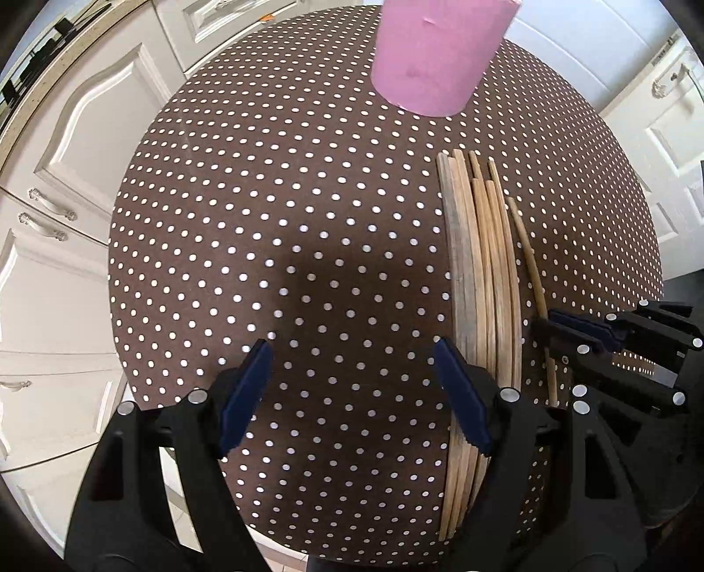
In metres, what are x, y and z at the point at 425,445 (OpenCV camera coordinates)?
(0.039, 0.094, 0.122)

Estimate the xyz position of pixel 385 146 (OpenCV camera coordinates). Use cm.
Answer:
(2.0, -7.8, 15.5)

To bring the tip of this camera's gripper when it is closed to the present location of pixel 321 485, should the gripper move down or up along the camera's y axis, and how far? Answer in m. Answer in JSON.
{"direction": "down", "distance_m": 0.082}

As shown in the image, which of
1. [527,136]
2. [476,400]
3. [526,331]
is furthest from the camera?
[527,136]

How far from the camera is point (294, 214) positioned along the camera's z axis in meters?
0.14

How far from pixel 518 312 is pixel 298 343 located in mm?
123

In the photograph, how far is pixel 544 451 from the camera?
0.12 meters

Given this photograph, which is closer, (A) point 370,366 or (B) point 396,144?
(A) point 370,366

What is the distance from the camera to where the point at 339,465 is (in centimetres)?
11.7

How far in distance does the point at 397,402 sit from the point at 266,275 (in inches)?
3.68

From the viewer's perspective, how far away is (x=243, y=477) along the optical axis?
110mm

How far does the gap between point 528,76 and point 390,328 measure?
31.0 centimetres

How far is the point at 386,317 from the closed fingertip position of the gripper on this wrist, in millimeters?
21

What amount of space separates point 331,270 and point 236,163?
9.1cm

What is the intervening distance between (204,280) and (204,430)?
0.298 feet

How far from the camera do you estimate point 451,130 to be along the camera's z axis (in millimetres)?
163

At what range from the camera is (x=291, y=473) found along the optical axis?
11.4 centimetres

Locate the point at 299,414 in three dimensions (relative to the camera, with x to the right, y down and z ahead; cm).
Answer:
(-2.7, 7.2, 12.2)

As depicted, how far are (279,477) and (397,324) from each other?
0.11 metres

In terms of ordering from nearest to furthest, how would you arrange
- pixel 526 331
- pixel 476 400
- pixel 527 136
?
pixel 476 400 < pixel 526 331 < pixel 527 136

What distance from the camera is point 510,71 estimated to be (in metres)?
0.19

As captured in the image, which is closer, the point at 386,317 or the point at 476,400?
the point at 476,400

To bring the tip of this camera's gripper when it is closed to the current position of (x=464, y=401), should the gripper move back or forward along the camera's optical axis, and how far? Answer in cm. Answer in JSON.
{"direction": "back", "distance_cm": 5.1}

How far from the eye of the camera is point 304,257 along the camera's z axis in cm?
13.8

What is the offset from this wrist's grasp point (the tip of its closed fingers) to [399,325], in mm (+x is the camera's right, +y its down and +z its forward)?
(23, -8, 4)

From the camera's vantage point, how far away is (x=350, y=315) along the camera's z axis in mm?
135

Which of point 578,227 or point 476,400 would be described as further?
point 578,227
